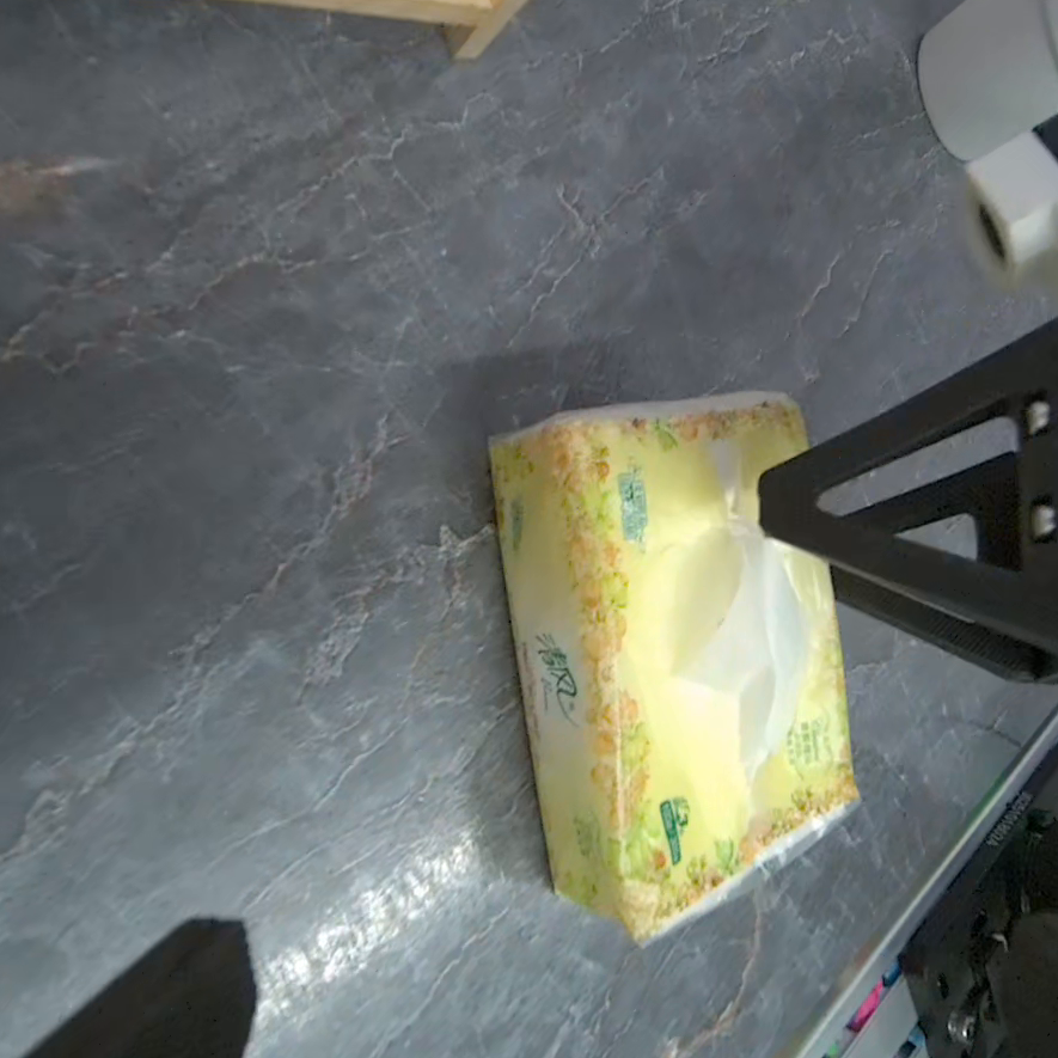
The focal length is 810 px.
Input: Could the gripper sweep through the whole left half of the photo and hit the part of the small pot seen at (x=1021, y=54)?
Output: No
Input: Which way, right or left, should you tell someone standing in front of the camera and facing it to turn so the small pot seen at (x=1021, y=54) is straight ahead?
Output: Left
